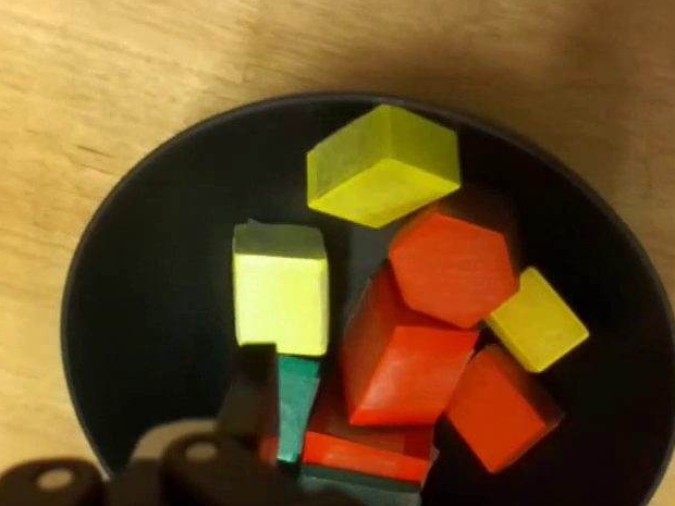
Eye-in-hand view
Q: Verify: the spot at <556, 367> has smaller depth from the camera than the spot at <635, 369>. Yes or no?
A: no
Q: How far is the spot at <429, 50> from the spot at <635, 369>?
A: 111 millimetres
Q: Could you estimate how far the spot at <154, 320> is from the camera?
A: 256 millimetres
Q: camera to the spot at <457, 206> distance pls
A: 229 millimetres
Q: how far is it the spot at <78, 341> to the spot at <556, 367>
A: 150 millimetres
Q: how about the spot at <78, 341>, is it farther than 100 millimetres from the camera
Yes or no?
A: yes
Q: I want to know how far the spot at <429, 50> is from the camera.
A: 241 millimetres
